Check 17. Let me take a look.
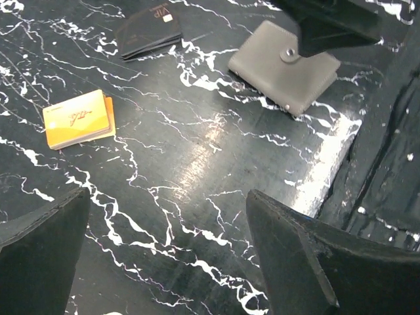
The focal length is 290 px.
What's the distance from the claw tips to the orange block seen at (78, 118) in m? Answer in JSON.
{"result_m": 0.256}
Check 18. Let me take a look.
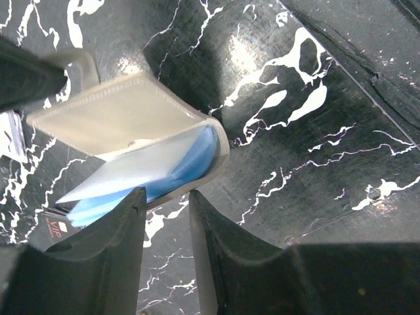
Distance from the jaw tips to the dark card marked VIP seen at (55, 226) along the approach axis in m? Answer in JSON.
{"result_m": 0.054}
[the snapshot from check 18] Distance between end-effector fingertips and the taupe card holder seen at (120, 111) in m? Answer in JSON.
{"result_m": 0.052}
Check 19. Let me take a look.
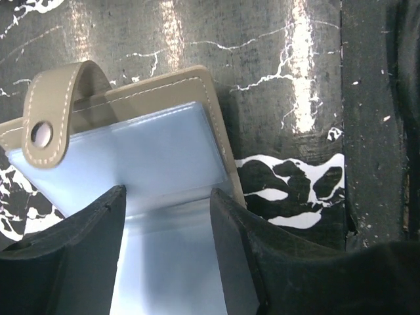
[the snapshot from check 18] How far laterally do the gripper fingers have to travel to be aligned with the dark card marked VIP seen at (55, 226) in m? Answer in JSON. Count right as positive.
{"right_m": -0.119}
